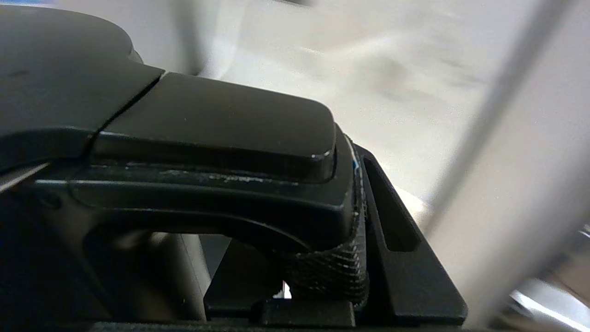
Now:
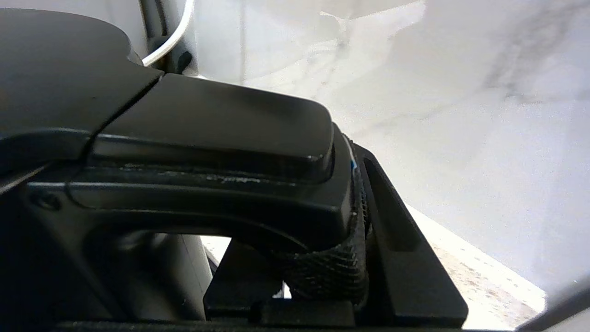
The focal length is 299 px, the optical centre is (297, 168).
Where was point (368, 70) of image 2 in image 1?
[331, 91]
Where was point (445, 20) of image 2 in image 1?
[365, 66]
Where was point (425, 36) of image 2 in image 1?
[356, 73]
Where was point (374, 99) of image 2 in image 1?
[336, 107]
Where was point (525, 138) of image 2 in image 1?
[407, 122]
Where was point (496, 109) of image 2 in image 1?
[393, 108]
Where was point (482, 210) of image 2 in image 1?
[397, 165]
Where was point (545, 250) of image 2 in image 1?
[428, 182]
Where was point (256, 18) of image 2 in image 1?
[266, 63]
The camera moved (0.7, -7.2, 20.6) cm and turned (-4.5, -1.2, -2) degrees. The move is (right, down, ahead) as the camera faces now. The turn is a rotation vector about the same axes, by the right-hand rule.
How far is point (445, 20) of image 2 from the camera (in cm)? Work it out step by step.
In image 1: (365, 66)
Lens distortion: small
Corrected for the turn = (365, 66) rotated by (4.5, 1.2, 2) degrees = (378, 41)
Shift in x = 378 − 445 = -67 px
Pixels from centre = 378 − 297 = 81 px
Depth = (focal length × move right − pixels from centre × move ahead) / shift = (299 × 0.7 − 81 × 20.6) / (-67) = (209.3 − 1668.6) / (-67) = -1459.3 / (-67) = 21.8 cm
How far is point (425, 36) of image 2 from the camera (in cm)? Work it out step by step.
In image 1: (356, 73)
Lens distortion: small
Corrected for the turn = (356, 73) rotated by (4.5, 1.2, 2) degrees = (368, 48)
Shift in x = 368 − 425 = -57 px
Pixels from centre = 368 − 297 = 71 px
Depth = (focal length × move right − pixels from centre × move ahead) / shift = (299 × 0.7 − 71 × 20.6) / (-57) = (209.3 − 1462.6) / (-57) = -1253.3 / (-57) = 22.0 cm
